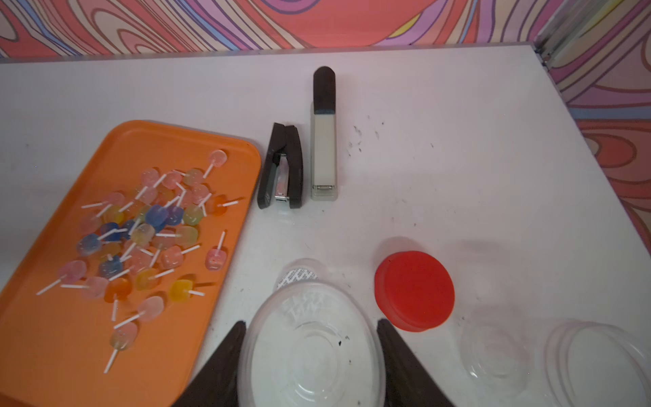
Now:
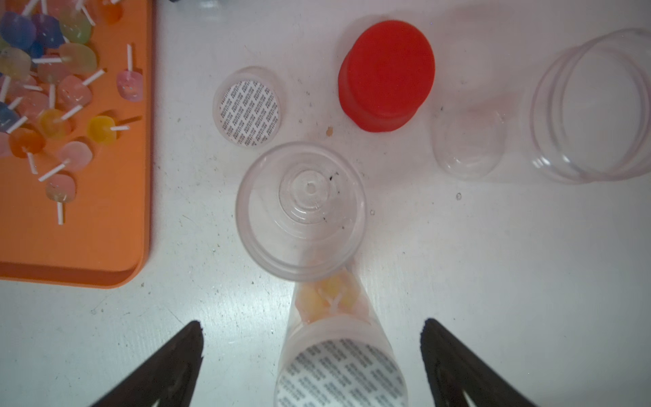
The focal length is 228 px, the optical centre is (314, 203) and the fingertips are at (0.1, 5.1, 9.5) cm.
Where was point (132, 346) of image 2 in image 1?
out of view
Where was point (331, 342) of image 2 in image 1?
out of view
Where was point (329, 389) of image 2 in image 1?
out of view
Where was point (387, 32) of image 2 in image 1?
[414, 260]
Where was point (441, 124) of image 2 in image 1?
[464, 333]
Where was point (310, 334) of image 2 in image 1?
out of view
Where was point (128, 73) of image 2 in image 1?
[216, 251]
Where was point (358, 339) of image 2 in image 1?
out of view
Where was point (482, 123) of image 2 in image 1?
[504, 341]
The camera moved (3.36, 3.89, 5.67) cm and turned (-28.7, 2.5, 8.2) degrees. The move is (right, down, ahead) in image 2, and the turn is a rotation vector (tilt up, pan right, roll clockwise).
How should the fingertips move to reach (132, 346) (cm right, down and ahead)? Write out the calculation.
Match in image 1: out of view, so can't triangulate
Depth ≈ 22.0 cm
Right of the camera ≈ -17.6 cm
Down from the camera ≈ 13.0 cm
From the fingertips = (right, down, depth) - fingertips = (-17.6, 13.0, 22.0) - (0.1, 5.1, 9.5) = (-17.7, 7.9, 12.5) cm
If I closed now, would that point be between the fingertips? no
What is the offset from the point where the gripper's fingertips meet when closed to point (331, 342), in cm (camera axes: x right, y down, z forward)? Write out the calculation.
Match in image 1: out of view, so can't triangulate
Depth ≈ 8.9 cm
Right of the camera ≈ 0.7 cm
Down from the camera ≈ 5.1 cm
From the fingertips = (right, down, depth) - fingertips = (0.7, 5.1, 8.9) - (0.1, 5.1, 9.5) = (0.6, 0.0, -0.6) cm
If I closed now, would that point be between the fingertips? yes
